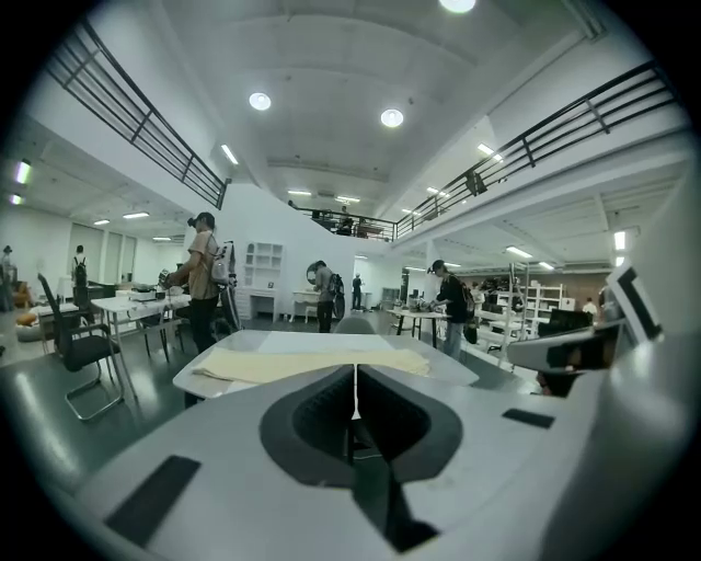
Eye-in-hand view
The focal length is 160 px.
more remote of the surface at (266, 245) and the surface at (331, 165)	the surface at (331, 165)
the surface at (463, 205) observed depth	8.9 ft
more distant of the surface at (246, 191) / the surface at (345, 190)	the surface at (345, 190)
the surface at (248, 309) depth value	11.4 ft
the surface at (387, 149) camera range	16.8 ft
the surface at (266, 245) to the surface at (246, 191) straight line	6.1 ft
